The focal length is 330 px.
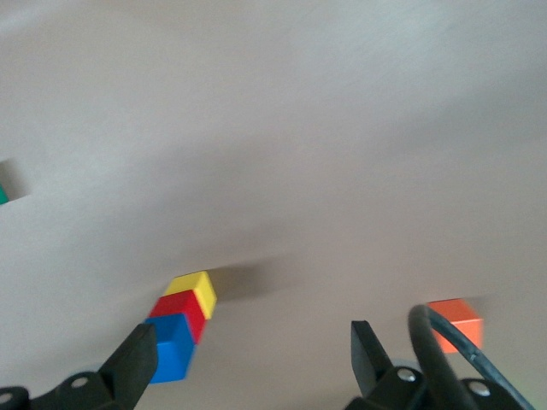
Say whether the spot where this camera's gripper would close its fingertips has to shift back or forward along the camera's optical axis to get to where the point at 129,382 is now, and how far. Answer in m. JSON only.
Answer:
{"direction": "back", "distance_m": 0.042}

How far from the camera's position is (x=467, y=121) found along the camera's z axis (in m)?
0.40

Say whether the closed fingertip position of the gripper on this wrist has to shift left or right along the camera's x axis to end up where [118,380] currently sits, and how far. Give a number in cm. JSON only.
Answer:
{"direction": "left", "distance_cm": 4.4}

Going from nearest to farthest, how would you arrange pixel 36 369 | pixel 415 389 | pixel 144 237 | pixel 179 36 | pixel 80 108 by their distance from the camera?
pixel 415 389 → pixel 179 36 → pixel 80 108 → pixel 144 237 → pixel 36 369

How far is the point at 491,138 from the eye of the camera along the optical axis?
1.329 feet

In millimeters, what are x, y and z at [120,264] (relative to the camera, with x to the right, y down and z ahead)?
(-220, 82, 466)

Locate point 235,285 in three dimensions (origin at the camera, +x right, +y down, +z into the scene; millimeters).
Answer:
(-58, 114, 474)

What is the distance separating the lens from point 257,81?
0.39 metres

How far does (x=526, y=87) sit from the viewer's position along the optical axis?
0.39 meters

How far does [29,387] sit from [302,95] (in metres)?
0.63

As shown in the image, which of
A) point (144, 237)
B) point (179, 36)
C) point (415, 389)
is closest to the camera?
point (415, 389)

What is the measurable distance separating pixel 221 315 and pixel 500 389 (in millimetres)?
436

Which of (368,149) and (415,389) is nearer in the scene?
(415,389)

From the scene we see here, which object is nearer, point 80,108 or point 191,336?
point 191,336

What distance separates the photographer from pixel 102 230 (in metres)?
0.45

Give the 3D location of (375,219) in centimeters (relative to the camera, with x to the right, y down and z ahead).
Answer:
(13.3, 1.8, 44.0)

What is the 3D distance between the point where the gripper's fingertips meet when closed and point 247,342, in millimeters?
375

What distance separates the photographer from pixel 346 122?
1.317 feet

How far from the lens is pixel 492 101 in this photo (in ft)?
1.28

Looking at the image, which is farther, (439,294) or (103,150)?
(439,294)

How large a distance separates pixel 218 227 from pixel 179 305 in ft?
0.37

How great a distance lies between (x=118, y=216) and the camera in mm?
444

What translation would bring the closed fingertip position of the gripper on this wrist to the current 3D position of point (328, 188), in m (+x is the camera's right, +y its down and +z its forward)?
(0.079, -0.083, 0.264)

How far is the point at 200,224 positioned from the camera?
1.460 ft

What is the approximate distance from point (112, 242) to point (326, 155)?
31.3cm

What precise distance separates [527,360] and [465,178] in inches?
12.78

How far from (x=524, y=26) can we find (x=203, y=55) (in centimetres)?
36.1
